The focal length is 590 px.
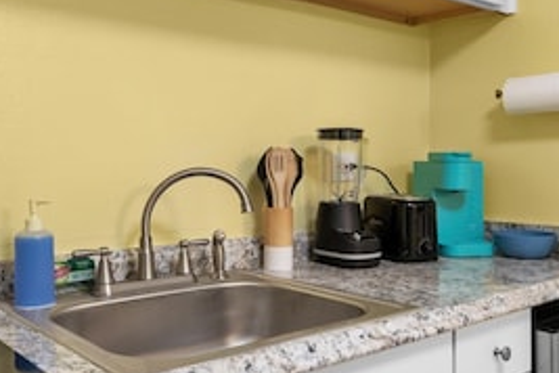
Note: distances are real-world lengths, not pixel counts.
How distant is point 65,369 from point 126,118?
2.40 ft

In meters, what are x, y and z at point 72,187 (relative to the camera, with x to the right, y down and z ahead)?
(-0.48, 0.00, 1.32)

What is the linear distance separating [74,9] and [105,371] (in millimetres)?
865

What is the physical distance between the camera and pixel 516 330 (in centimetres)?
142

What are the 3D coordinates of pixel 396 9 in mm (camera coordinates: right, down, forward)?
(390, -607, 2026)

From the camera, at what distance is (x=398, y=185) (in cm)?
216

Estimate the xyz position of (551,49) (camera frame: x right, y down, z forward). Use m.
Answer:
(0.85, -0.44, 1.93)

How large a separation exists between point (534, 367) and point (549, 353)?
0.05 metres

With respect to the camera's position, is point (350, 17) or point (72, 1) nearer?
point (72, 1)

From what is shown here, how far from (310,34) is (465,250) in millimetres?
818

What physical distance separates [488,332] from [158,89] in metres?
0.95

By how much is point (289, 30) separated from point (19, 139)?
35.2 inches

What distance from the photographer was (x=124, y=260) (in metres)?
1.41

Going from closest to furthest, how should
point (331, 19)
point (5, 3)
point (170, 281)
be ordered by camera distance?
point (5, 3)
point (170, 281)
point (331, 19)

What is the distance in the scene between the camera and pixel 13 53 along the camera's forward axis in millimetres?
1213

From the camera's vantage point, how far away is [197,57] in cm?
155

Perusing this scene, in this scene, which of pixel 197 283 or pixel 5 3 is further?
pixel 197 283

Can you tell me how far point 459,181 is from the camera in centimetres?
189

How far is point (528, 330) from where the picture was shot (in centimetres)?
146

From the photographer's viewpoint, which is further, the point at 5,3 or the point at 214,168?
the point at 214,168

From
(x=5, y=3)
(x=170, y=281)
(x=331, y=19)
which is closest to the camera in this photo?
(x=5, y=3)

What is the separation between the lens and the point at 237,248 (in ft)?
5.32

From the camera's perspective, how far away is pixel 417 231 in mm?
1749
